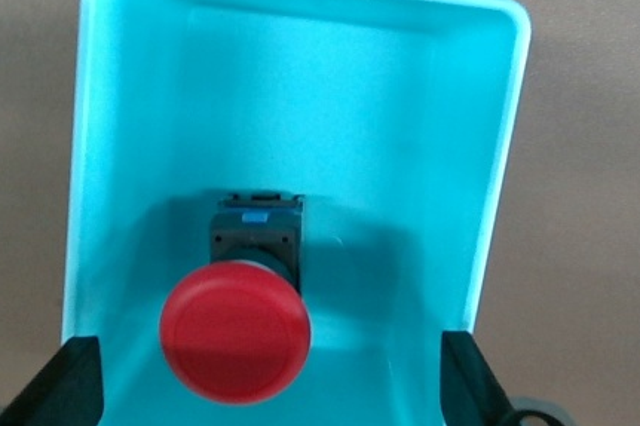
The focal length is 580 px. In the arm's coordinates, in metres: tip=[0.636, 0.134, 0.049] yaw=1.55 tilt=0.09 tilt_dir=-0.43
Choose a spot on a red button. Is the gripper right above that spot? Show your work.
Red button: at (235, 322)
Where the gripper would land: (274, 347)
Gap right in the image ≈ -0.007 m
Gap up in the image ≈ 0.018 m
Image right, in the arm's axes = (cos(yaw), sin(yaw)) = (cos(1.55), sin(1.55)) = (0.021, 1.000)
Image up, in the arm's axes = (-sin(yaw), cos(yaw)) = (-1.000, 0.021)
Move = gap right × image right + gap up × image up = -0.007 × (0.021, 1.000) + 0.018 × (-1.000, 0.021) = (-0.018, -0.007) m
New position = tip + move = (0.636, 0.134) + (-0.018, -0.007) = (0.618, 0.127) m
Length of the move = √((-0.018)² + (-0.007)²) = 0.019 m
Lined up (within 0.02 m)? 0.019 < 0.02, so yes
